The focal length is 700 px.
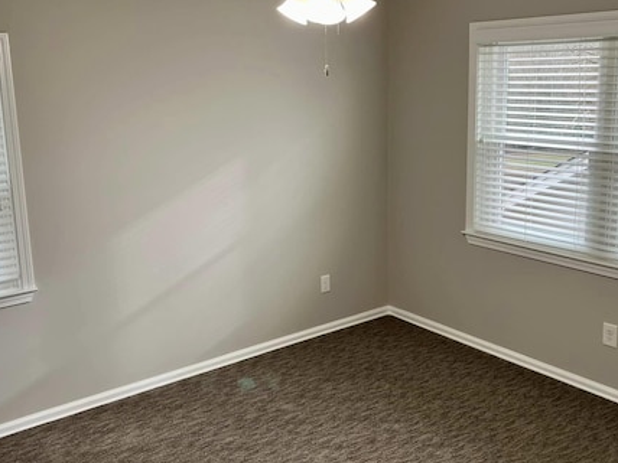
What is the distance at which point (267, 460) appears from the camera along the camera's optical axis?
3309mm

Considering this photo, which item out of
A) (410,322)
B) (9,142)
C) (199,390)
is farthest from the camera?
(410,322)

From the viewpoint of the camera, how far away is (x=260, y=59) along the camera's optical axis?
4082 millimetres

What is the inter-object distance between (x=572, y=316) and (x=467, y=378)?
2.21 feet

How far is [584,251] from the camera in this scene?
3.80 metres

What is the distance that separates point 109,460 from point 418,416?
5.08ft

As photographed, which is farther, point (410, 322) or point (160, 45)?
point (410, 322)

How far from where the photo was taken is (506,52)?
396cm

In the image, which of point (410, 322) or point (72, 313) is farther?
point (410, 322)

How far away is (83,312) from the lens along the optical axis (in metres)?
3.73

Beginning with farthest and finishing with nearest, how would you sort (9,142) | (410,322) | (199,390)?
1. (410,322)
2. (199,390)
3. (9,142)

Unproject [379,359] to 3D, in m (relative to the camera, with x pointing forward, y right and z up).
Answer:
(4.35, 0.43, -0.78)

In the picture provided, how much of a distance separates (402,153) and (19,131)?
2.46 meters

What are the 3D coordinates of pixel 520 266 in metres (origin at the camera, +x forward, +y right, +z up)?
(4.15, 1.23, -0.20)

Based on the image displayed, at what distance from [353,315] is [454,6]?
214 centimetres

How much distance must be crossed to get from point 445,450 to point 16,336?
218cm

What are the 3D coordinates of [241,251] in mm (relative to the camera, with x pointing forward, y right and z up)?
(4260, -410, -121)

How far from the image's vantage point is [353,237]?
15.7 feet

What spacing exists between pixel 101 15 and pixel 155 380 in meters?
2.04

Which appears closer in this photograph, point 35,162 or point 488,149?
point 35,162

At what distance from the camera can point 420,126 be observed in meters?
4.54

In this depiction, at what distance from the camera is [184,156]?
12.8ft

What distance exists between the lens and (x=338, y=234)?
470cm
